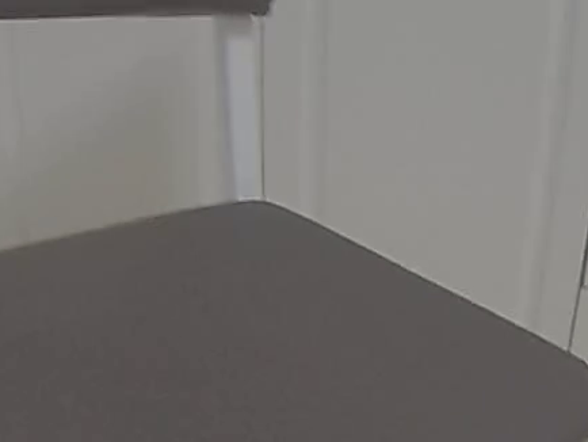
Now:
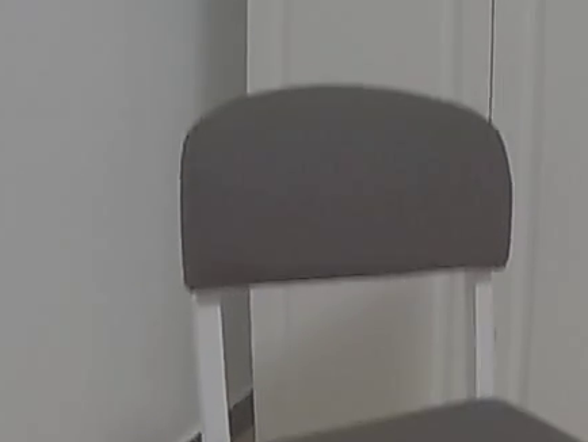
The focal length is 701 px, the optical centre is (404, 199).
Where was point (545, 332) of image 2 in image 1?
[338, 114]
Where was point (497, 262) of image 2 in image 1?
[258, 4]
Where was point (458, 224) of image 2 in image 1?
out of view
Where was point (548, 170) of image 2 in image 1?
out of view
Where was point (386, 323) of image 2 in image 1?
[138, 118]
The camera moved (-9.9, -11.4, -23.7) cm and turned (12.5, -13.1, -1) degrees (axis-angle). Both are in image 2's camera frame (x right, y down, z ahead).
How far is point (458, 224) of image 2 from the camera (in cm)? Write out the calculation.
Match in image 1: out of view, so can't triangulate
Estimated depth ≈ 79.9 cm
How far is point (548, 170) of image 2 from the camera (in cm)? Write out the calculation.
Match in image 1: out of view, so can't triangulate
Estimated depth ≈ 100.8 cm
